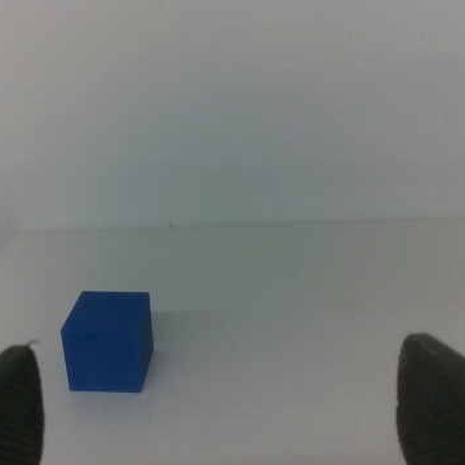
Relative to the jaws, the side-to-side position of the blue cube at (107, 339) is 6 cm left.
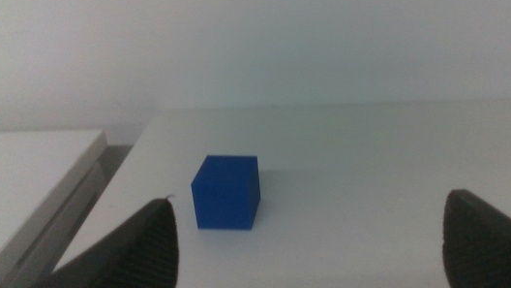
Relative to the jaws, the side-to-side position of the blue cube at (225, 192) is 7 cm left.
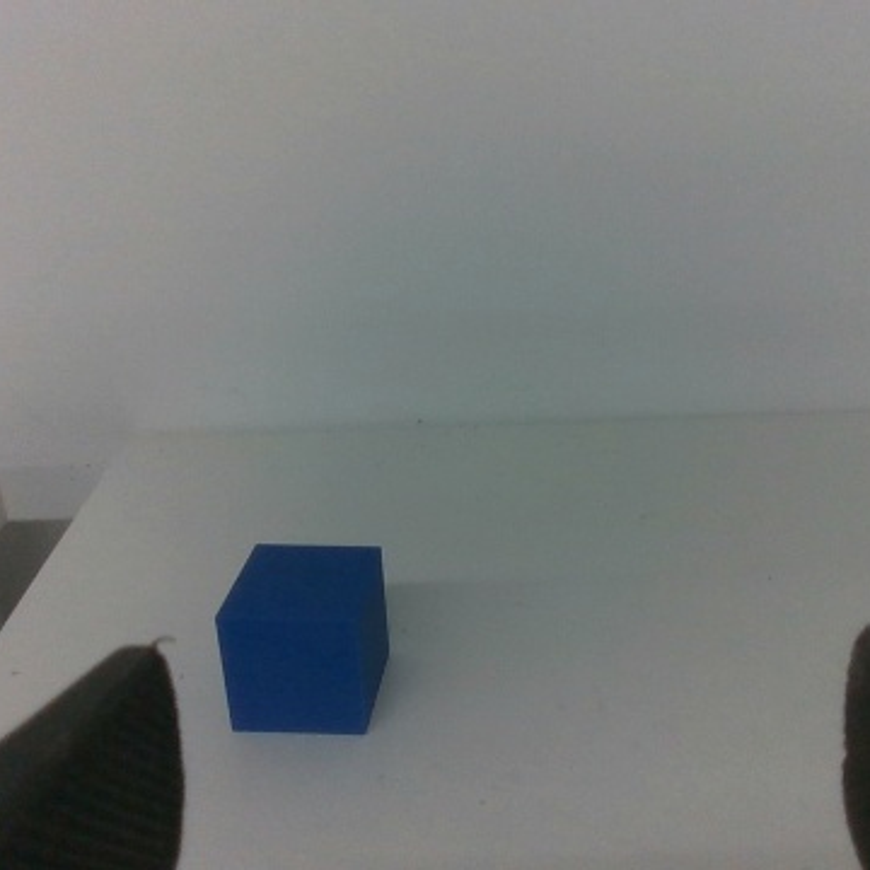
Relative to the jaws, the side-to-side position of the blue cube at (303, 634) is 6 cm left.
